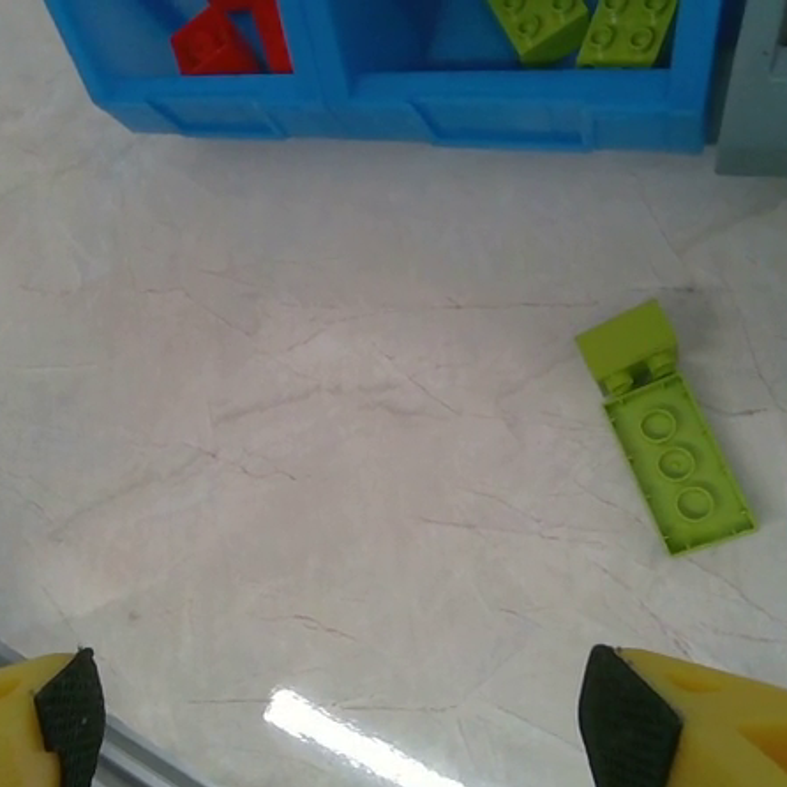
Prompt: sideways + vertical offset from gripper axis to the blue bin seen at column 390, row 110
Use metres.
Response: Right: 0.024 meters, then up: 0.063 meters

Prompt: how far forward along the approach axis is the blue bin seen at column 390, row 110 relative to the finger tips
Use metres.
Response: 0.257 meters

